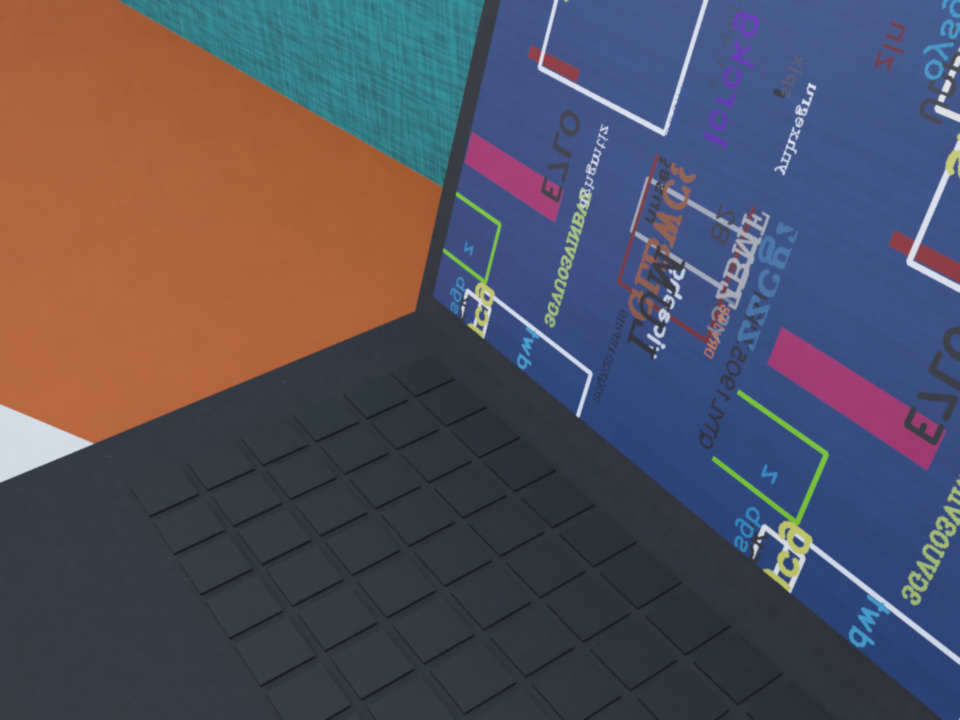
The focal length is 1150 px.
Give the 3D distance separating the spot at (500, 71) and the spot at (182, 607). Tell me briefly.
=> Around 19.5 centimetres.
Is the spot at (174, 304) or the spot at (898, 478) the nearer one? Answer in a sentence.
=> That's the spot at (898, 478).
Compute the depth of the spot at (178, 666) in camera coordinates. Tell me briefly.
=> 30.4 centimetres, roughly.
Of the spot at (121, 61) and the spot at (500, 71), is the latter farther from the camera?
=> no
